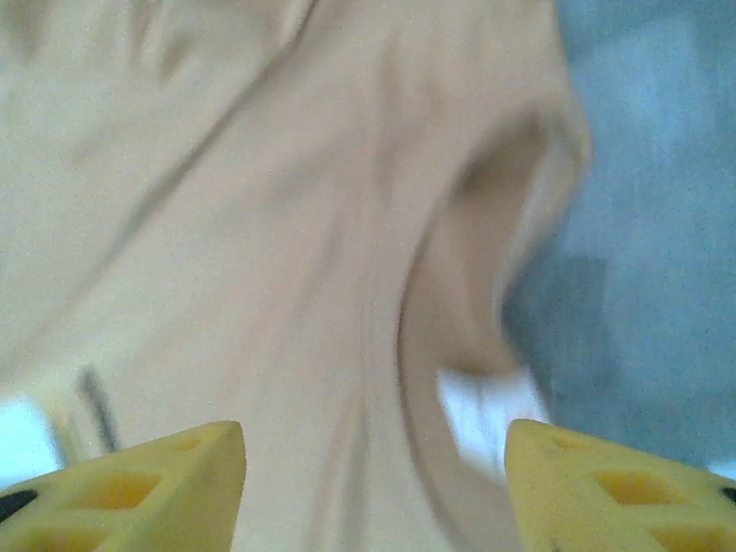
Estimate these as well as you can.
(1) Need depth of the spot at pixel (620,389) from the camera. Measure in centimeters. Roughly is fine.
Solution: Somewhere near 13 centimeters.
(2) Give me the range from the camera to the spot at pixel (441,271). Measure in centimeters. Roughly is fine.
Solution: Roughly 14 centimeters from the viewpoint.
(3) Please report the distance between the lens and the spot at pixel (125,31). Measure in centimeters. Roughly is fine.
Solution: The depth is 15 centimeters.
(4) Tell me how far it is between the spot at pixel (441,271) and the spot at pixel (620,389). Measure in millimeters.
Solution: Roughly 61 millimeters in a straight line.
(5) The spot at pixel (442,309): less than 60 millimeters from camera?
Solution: No
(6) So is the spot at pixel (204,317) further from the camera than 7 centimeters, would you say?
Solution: Yes
